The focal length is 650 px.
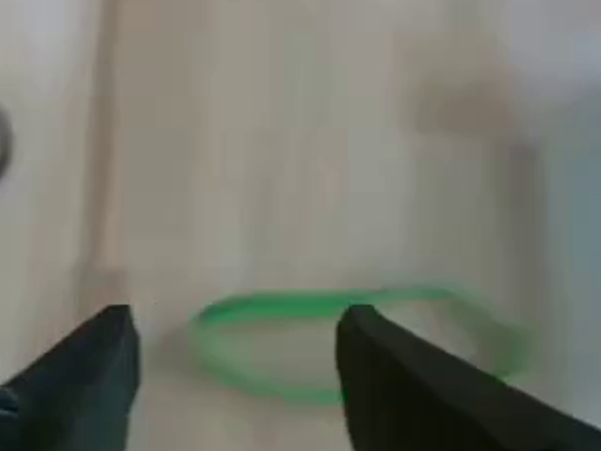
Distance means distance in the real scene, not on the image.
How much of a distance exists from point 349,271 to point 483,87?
0.070 meters

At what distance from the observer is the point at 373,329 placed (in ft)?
0.319

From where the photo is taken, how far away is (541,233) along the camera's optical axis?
183mm

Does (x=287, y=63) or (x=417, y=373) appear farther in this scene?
(x=287, y=63)

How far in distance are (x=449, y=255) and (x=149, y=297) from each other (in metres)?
0.077

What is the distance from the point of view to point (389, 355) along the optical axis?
0.289ft

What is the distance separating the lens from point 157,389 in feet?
0.468

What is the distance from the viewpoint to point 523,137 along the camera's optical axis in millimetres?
192

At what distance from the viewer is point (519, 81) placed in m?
0.198

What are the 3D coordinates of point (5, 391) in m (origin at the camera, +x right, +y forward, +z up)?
(-0.033, 0.069, -0.019)

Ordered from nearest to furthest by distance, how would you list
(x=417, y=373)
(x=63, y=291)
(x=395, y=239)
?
(x=417, y=373), (x=63, y=291), (x=395, y=239)

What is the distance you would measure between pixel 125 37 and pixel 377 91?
7.0 cm

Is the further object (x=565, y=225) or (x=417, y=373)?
(x=565, y=225)

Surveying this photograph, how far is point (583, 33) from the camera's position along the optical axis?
21.0 cm

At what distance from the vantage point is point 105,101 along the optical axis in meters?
0.161

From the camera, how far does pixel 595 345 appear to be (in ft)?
0.580

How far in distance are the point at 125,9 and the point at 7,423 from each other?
0.136 metres

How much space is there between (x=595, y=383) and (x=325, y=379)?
0.068 m

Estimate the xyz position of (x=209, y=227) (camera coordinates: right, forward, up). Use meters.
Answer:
(-0.023, 0.158, 0.000)

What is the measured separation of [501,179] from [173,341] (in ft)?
0.322

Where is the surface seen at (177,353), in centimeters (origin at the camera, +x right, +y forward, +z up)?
(-2.8, 14.7, -2.9)

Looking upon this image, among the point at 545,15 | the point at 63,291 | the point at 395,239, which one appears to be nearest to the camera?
the point at 63,291

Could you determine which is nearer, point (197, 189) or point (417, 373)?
point (417, 373)
